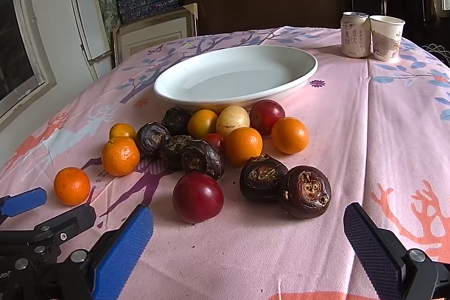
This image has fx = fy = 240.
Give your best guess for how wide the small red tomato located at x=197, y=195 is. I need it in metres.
~0.040 m.

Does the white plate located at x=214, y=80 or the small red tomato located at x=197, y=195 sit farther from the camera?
The white plate.

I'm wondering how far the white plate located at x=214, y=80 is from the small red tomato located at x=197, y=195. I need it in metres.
~0.271 m.

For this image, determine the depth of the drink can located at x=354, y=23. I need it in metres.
~0.392 m.

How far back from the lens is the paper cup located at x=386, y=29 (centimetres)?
~35.6 cm.

